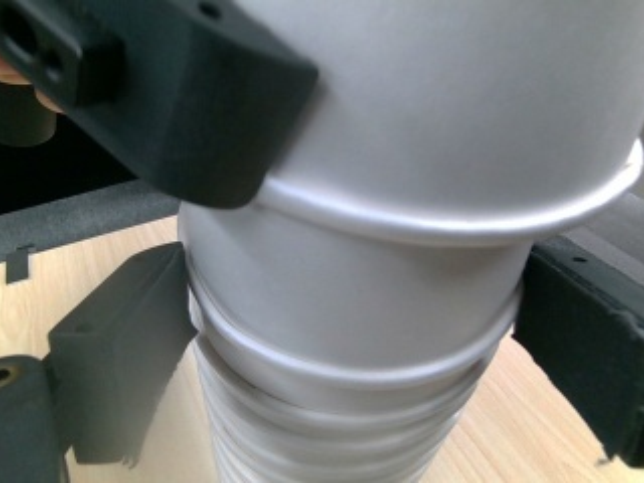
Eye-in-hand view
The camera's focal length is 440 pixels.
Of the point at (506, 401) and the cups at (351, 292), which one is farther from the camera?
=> the point at (506, 401)
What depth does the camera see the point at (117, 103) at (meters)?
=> approx. 0.050 m
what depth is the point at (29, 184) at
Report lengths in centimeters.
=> approx. 139.4 cm
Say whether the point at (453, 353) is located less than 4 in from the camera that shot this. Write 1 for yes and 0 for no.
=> 1
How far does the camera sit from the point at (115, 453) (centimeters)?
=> approx. 6.8 cm
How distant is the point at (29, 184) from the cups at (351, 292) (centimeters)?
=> approx. 164.9 cm
